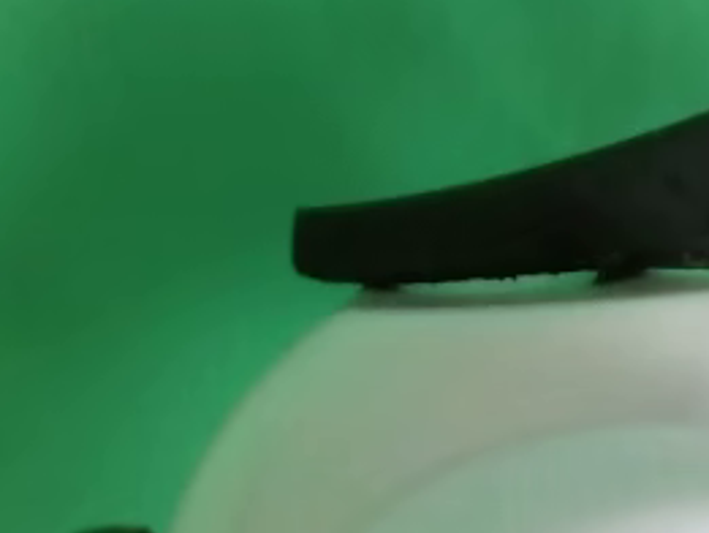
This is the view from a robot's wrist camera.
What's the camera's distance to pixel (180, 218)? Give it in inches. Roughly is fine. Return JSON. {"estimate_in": 12}
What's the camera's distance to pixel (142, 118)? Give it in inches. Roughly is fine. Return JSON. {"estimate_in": 12}
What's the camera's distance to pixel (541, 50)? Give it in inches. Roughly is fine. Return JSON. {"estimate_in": 13}
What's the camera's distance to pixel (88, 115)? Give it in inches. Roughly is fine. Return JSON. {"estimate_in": 12}
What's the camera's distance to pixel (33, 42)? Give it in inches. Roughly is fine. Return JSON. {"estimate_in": 11}
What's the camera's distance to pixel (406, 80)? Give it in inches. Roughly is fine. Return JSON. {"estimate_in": 13}
